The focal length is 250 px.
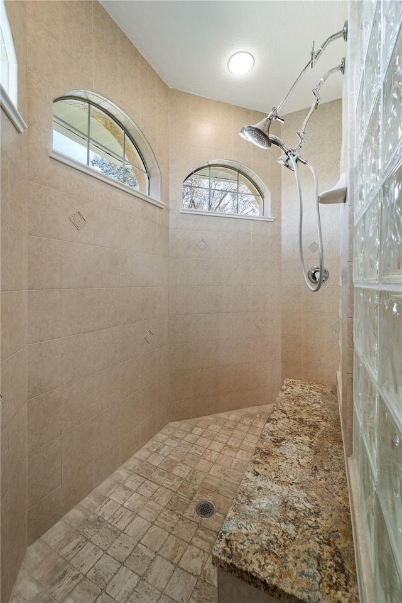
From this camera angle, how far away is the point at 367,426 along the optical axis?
566 mm

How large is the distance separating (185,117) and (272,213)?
131cm

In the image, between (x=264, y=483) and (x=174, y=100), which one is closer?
(x=264, y=483)

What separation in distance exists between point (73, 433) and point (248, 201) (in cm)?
271

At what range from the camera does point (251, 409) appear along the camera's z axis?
2.80m

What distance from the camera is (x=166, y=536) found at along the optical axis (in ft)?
4.48

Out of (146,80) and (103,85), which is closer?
(103,85)

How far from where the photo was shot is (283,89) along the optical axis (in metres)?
2.42

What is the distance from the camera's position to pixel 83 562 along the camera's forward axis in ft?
4.08

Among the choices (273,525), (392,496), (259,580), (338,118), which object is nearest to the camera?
(392,496)

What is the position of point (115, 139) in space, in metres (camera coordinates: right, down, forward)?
(-0.70, -1.33, 2.05)

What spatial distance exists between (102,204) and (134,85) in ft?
3.59

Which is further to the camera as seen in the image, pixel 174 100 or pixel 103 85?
pixel 174 100

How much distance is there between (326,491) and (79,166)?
205 cm

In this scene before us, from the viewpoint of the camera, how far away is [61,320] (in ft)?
4.89

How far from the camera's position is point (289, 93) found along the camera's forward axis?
1460 mm

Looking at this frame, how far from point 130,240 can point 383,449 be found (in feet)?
6.36

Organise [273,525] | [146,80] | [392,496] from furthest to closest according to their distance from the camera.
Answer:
1. [146,80]
2. [273,525]
3. [392,496]

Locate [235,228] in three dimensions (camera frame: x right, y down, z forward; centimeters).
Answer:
(37, -78, 268)

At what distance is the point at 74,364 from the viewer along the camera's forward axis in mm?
1570

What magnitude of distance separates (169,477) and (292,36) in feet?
11.1

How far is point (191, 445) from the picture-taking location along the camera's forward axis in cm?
214

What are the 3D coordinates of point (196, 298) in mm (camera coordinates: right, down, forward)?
(-48, -35, 2551)
